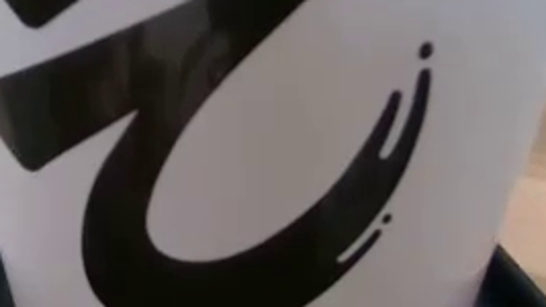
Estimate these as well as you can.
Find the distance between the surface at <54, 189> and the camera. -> Its depth is about 6.3cm.
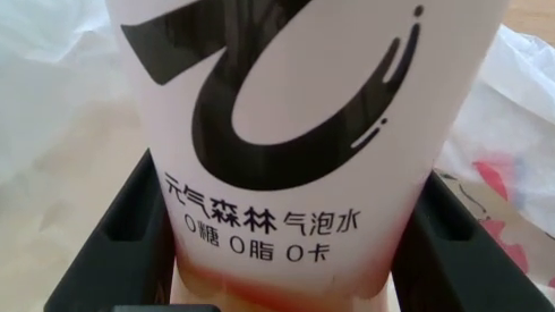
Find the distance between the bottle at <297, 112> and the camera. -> Its depth is about 5.7cm.
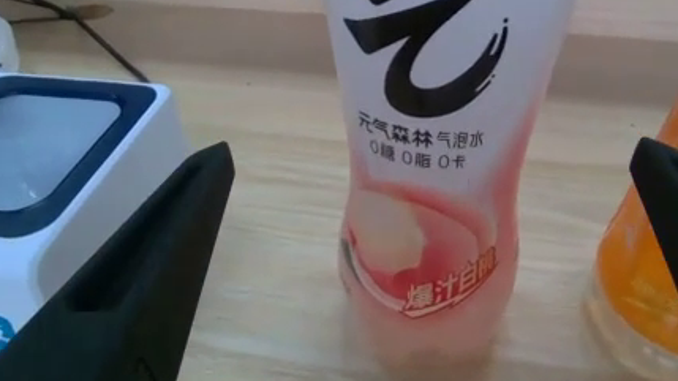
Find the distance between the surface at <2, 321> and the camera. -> Its depth is about 18.9cm.
